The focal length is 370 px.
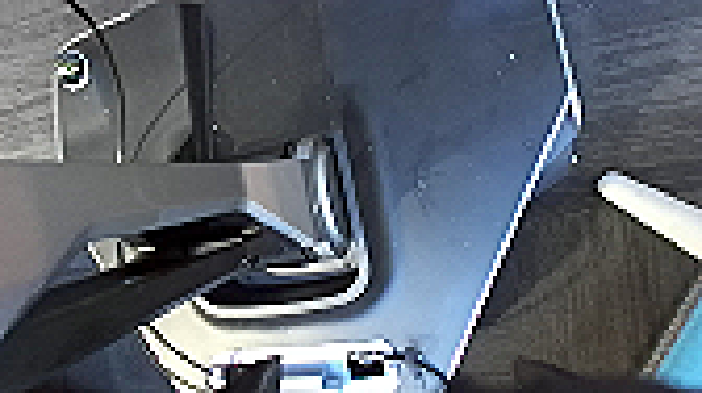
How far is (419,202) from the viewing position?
379 mm

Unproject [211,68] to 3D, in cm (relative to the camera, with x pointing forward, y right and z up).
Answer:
(49.8, -17.8, 17.9)

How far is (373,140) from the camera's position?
1.299 ft

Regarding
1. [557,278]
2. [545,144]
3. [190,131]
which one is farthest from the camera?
[557,278]

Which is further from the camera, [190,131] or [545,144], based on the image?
[190,131]

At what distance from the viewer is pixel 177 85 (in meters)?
0.476

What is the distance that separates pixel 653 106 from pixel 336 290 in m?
0.586

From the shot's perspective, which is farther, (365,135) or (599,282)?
(599,282)

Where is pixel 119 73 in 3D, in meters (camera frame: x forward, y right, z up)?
(0.503, -0.307, 0.175)

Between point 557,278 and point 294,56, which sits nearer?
point 294,56

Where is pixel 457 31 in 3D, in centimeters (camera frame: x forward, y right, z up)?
(37.6, 12.0, 17.4)

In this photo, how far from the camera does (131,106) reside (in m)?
0.495

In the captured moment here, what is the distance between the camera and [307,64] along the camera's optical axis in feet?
1.496

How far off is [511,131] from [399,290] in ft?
0.643

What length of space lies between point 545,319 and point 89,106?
792 millimetres

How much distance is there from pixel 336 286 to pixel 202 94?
30.8 centimetres

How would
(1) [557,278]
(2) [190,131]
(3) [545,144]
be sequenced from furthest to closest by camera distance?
(1) [557,278] > (2) [190,131] > (3) [545,144]

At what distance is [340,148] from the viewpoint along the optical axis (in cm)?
36.8

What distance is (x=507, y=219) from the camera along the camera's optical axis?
0.356m

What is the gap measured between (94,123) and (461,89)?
1.611 ft

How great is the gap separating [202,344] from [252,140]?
26.2cm

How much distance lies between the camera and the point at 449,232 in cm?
37.1

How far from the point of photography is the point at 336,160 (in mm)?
367
